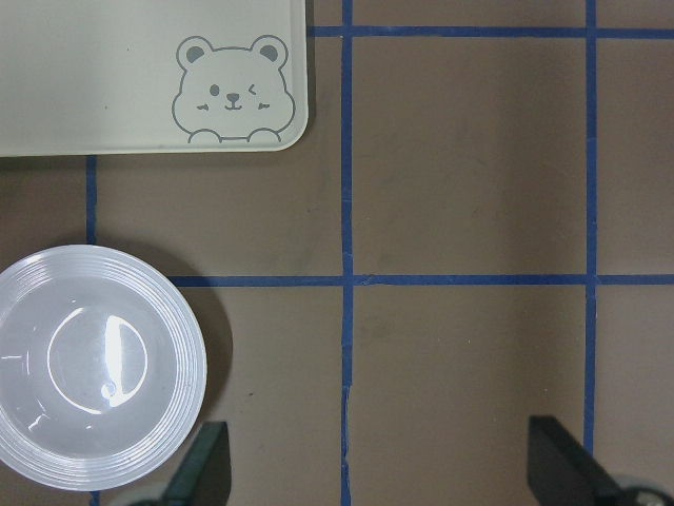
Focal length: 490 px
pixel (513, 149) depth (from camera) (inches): 18.8
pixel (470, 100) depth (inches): 18.8
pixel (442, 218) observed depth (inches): 18.8
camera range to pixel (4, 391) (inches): 17.7
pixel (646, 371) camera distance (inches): 19.1
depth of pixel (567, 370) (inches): 19.0
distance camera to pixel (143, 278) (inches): 17.4
